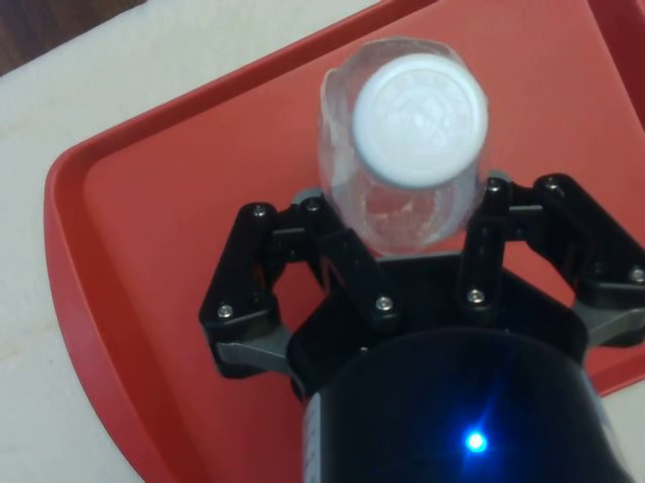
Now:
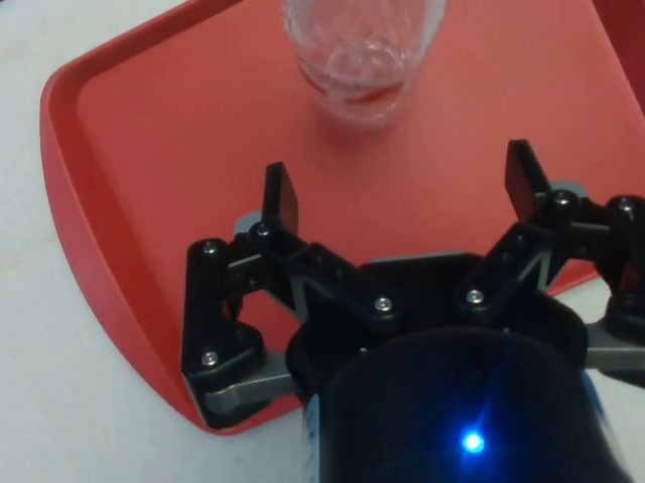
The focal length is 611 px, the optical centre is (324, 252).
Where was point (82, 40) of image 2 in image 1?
[90, 119]
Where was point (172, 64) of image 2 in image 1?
[187, 147]
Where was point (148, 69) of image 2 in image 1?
[161, 152]
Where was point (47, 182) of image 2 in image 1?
[51, 273]
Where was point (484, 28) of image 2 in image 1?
[515, 119]
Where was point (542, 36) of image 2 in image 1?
[577, 129]
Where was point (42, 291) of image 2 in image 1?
[41, 382]
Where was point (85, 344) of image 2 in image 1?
[85, 440]
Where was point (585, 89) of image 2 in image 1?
[620, 185]
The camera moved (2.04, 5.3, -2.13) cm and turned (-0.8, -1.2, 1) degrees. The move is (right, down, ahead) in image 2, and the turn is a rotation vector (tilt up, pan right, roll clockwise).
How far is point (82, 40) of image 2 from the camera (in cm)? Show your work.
Match in image 1: (90, 119)
Lens distortion: small
With the camera's turn undone = (90, 119) rotated by (0.8, 1.2, -1) degrees = (102, 115)
Shift in y = 115 - 40 = 75 px
Pixels from centre = 115 - 252 = -137 px
Depth = (focal length × move down - pixels from centre × move ahead) / shift = (611 × 5.3 - (-137) × (-2.13)) / 75 = (3238.3 - 291.81) / 75 = 2946.49 / 75 = 39.3 cm
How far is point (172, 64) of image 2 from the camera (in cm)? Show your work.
Match in image 1: (187, 147)
Lens distortion: small
With the camera's turn undone = (187, 147) rotated by (0.8, 1.2, -1) degrees = (198, 141)
Shift in y = 141 - 64 = 77 px
Pixels from centre = 141 - 252 = -111 px
Depth = (focal length × move down - pixels from centre × move ahead) / shift = (611 × 5.3 - (-111) × (-2.13)) / 77 = (3238.3 - 236.43) / 77 = 3001.87 / 77 = 39.0 cm
